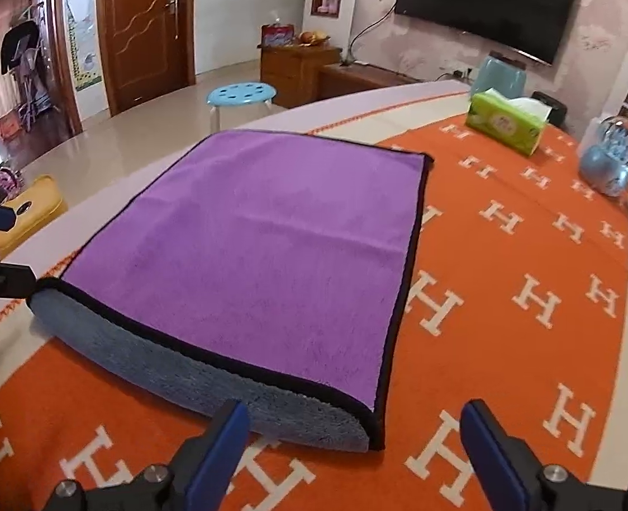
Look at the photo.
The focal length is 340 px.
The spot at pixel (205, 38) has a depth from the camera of 288.4 cm.
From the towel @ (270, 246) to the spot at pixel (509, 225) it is 25.9 cm.
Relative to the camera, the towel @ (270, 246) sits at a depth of 28.1 cm.
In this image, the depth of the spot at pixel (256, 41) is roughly 327.4 cm.
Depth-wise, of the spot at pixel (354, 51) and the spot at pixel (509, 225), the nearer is the spot at pixel (509, 225).
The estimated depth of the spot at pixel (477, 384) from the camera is 20.2 cm.
